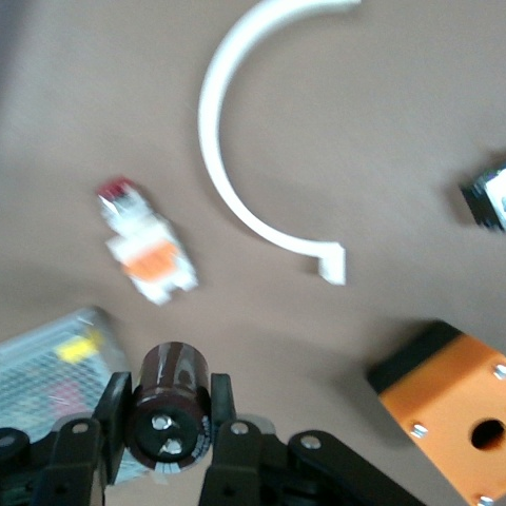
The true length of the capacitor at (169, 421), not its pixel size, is 5.0 centimetres.
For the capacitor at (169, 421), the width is 2.6 centimetres.
